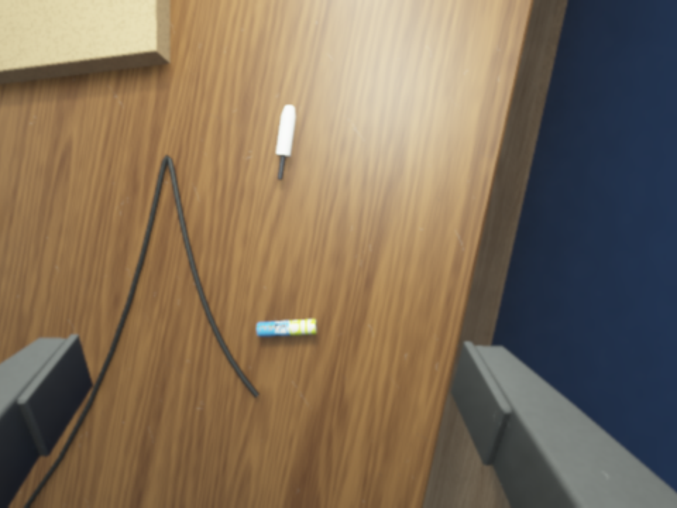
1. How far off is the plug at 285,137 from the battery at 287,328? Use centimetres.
Just about 13.8 centimetres.
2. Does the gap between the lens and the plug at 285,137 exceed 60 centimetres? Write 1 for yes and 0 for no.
0
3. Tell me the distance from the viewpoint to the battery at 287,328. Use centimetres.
It's 28.5 centimetres away.
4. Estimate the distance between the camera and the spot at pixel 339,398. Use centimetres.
It's 29.2 centimetres away.
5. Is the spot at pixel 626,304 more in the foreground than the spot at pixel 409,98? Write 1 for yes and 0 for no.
0
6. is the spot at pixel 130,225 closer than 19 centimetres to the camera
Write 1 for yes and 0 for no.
0
